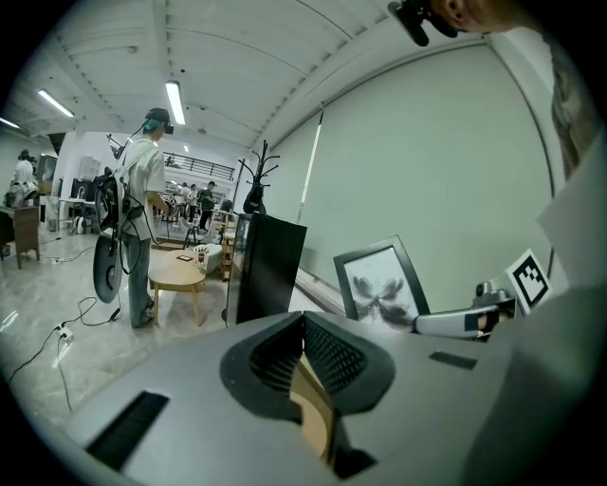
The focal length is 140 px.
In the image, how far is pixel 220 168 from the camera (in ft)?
18.345

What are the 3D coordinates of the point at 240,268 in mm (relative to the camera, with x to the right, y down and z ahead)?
(-396, 163, 845)

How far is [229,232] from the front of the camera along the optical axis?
229.2 cm

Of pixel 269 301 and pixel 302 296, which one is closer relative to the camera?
pixel 269 301

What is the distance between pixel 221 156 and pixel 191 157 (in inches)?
50.54

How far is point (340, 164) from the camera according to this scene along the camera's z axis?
110.5cm

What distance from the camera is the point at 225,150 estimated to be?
314.8cm

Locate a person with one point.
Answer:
[142, 219]

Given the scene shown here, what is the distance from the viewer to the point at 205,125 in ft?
7.462

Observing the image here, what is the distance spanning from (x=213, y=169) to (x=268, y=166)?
4663mm

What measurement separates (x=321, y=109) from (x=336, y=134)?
675 mm

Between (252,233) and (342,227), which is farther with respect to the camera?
(342,227)

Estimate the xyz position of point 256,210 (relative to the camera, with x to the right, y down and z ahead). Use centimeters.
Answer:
(-41.9, -28.4, 122.1)

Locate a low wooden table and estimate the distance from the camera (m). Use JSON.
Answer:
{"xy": [174, 276], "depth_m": 0.941}

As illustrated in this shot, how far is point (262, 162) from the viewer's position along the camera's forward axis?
1.194m

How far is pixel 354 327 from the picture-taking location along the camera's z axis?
0.246 feet

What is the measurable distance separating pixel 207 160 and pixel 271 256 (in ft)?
22.322

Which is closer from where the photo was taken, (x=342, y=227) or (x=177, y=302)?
(x=342, y=227)

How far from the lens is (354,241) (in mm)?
923
